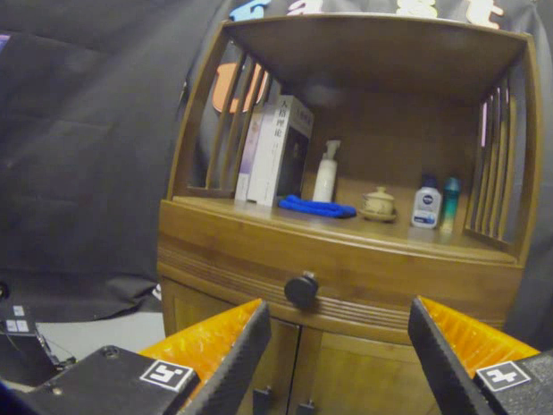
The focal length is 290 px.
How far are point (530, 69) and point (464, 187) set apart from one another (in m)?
0.386

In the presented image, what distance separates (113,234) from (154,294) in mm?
495

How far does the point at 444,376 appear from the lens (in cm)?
7.3

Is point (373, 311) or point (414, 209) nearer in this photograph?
point (373, 311)

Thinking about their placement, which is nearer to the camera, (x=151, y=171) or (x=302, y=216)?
(x=302, y=216)

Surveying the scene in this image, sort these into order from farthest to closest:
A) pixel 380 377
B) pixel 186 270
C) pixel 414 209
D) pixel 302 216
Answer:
1. pixel 414 209
2. pixel 302 216
3. pixel 186 270
4. pixel 380 377

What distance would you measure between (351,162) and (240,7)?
1397mm

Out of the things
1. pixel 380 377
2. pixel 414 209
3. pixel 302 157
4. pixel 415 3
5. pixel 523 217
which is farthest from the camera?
pixel 415 3

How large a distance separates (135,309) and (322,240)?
1.469 m

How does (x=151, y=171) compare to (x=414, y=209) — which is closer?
(x=414, y=209)

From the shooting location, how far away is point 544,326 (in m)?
0.529

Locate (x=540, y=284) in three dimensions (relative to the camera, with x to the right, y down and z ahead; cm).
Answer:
(78.7, 30.7, 57.7)

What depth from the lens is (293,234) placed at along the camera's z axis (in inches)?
14.71

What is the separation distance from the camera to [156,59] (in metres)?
1.105

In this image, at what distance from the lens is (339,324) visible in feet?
1.127

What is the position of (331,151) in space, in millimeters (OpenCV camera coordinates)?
(132, -156, 679)

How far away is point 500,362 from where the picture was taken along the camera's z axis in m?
0.061

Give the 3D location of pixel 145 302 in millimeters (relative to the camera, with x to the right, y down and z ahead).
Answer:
(-772, 608, 1414)

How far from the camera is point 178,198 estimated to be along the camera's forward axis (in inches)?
18.99

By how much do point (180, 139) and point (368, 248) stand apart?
0.358 m

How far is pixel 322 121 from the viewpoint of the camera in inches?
28.29

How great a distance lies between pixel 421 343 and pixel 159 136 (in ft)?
4.577

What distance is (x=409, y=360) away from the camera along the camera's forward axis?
304mm
